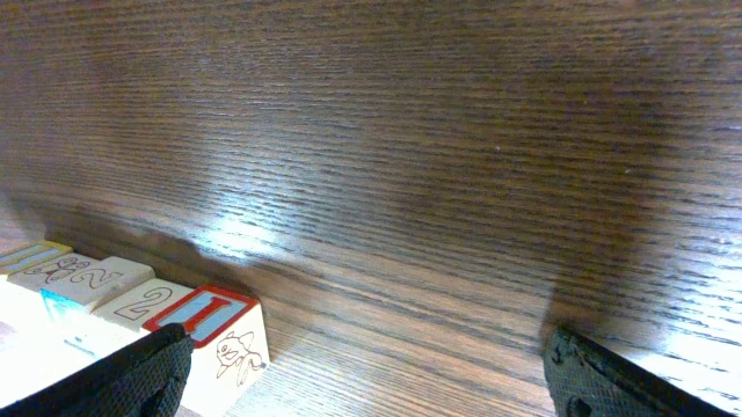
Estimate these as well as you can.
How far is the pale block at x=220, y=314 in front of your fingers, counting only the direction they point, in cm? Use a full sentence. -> Projected onto the approach axis, the distance from the fingertips to the pale block at x=220, y=314 comes to 3.4 cm.
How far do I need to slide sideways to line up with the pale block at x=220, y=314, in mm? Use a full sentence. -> The side offset from the fingertips to the pale block at x=220, y=314 works out to 53 mm left.
